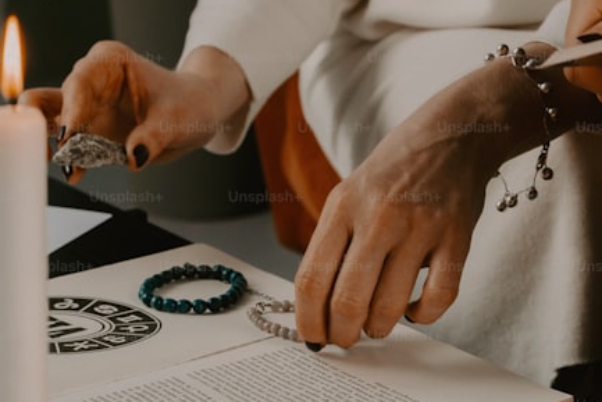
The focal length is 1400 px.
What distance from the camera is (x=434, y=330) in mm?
1305

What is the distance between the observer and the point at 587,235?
1191 mm

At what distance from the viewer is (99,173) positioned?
9.55 ft

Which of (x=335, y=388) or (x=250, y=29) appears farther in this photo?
(x=250, y=29)

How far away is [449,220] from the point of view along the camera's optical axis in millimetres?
974

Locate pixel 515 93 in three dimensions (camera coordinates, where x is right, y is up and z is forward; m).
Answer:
(0.17, 0.08, 1.10)

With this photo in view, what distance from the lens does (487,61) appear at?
3.78ft

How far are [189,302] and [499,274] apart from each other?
37 cm

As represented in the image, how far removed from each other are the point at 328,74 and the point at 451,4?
0.60 ft

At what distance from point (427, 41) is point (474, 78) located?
28cm

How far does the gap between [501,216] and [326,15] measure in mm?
305

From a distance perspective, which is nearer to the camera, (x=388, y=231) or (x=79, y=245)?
(x=388, y=231)

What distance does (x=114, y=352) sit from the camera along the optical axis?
2.94 ft

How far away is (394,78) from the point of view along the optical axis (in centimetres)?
139

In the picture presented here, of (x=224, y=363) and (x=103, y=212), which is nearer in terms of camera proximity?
(x=224, y=363)

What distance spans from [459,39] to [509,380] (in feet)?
1.81

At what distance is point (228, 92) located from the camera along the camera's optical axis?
4.22 feet

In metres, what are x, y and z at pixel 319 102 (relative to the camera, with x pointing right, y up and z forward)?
(0.02, 0.11, 1.52)

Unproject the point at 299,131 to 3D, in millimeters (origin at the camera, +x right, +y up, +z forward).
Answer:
(-2, 88, 1801)

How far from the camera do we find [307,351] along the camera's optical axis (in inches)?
35.7

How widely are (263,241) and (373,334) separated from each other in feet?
5.23
